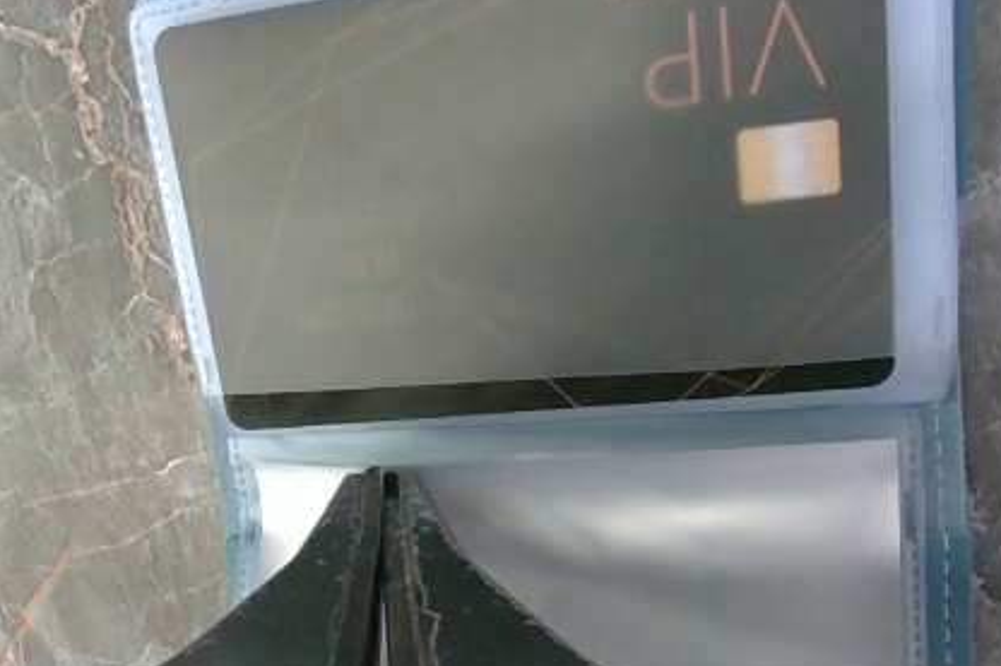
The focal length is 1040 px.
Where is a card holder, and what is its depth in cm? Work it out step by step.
Location: (545, 34)
Endpoints: (169, 238), (956, 238)
Size in pixels = 956 - 169 = 787 px
Actual size ≈ 9.6 cm
Distance from the camera = focal length · actual size / size in pixels = 1040 · 9.6 / 787 = 12.7 cm
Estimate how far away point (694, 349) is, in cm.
12.6
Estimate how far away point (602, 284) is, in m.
0.127
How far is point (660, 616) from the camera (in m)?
0.144
